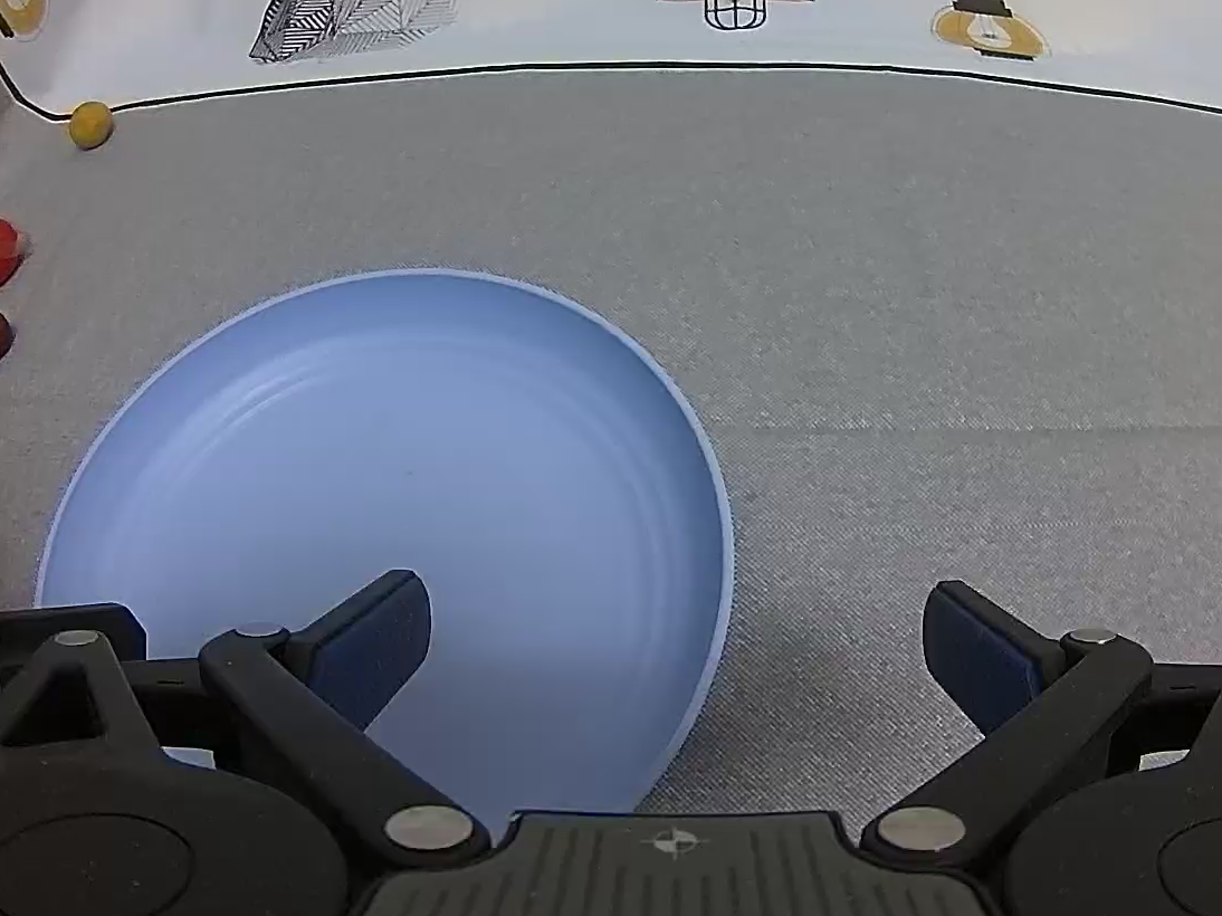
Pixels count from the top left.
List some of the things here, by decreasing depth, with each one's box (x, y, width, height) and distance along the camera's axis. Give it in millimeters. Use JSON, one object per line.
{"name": "small yellow ball", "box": [67, 101, 47, 50], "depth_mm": 348}
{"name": "blue plate", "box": [37, 270, 696, 563], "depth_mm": 226}

